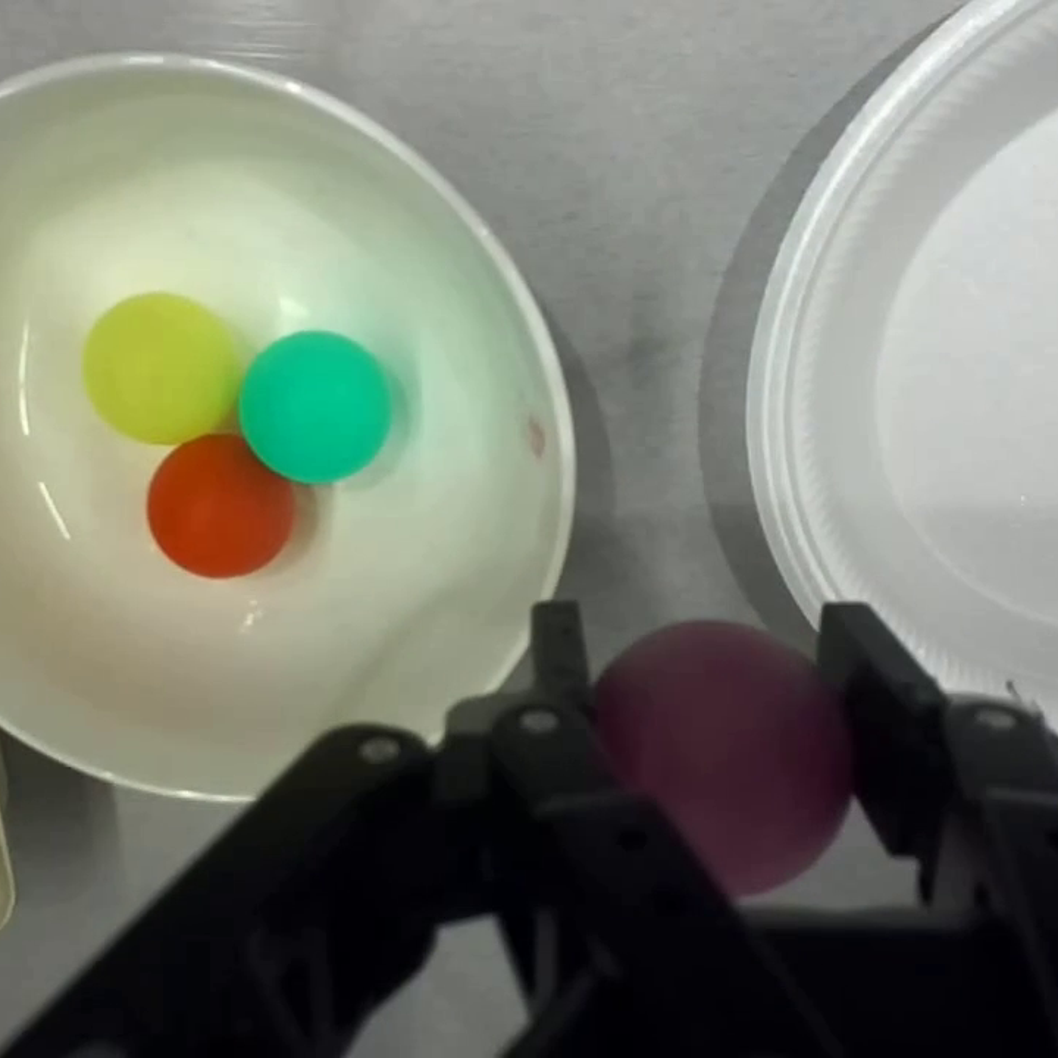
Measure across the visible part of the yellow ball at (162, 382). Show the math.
Real size ≈ 3.9 cm
Edges: (162, 293), (162, 444)
Apparent size = 444 - 293 = 151 px
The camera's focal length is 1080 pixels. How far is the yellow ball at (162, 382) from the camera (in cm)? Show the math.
Depth = focal length * real size / apparent size = 1080 * 3.9 / 151 = 27.9 cm
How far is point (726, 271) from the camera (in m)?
0.292
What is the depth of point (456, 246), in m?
0.237
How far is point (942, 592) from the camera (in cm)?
31.0
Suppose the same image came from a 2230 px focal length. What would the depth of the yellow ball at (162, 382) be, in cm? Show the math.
Depth = focal length * real size / apparent size = 2230 * 3.9 / 151 = 57.6 cm
